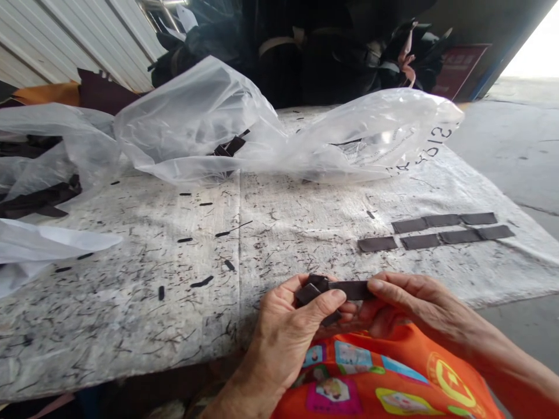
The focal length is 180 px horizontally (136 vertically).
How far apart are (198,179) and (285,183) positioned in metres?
0.144

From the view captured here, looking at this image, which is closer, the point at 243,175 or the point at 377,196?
the point at 377,196

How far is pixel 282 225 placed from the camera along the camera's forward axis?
276mm

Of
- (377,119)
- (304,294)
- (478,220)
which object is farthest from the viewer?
(478,220)

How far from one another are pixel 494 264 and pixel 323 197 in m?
0.263

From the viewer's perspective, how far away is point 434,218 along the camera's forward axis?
10.02 inches

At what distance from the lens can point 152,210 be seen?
32.1 centimetres

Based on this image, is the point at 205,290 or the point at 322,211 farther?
the point at 322,211

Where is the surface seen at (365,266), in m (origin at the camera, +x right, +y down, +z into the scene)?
(0.114, 0.099, 0.230)

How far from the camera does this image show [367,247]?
24.1cm

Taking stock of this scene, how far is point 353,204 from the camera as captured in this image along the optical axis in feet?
0.933

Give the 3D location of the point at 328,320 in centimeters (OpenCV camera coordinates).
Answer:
(5.0, 14.7, 17.9)

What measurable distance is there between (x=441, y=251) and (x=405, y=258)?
5.5cm

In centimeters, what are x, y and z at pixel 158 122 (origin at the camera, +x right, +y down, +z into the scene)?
(-15.6, -15.1, 25.6)

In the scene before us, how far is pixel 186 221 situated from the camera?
0.296 m

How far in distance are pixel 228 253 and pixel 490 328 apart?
0.275 metres

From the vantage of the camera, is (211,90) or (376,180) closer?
(211,90)

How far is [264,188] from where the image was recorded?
0.329 metres

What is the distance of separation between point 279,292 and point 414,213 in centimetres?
24.8

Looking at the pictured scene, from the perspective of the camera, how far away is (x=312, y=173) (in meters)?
0.306

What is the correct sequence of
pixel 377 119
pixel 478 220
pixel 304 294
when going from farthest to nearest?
pixel 478 220 → pixel 377 119 → pixel 304 294

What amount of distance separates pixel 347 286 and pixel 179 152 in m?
0.357

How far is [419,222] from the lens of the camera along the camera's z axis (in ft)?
0.832
